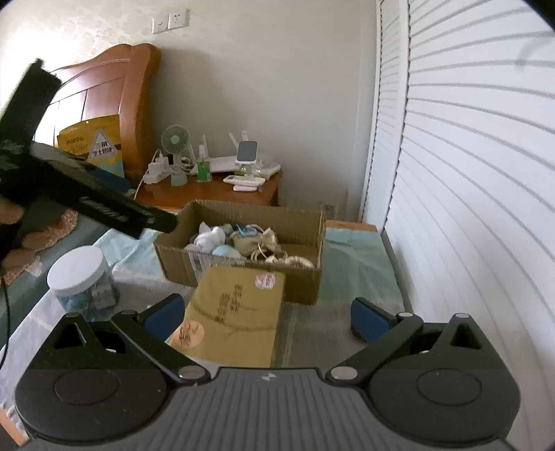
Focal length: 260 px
What depth does the camera see point column 118, row 298 at?
1. 132.4 centimetres
2. 32.3 centimetres
3. 65.4 centimetres
2. 32.3 centimetres
What depth does the camera see point column 92, row 309 at?
1. 29.4 centimetres
2. 58.2 centimetres
1. 29.4 centimetres
What depth does the camera see point column 170, row 368 at?
1. 5.6 centimetres
2. 2.8 centimetres
1. 5.6 centimetres
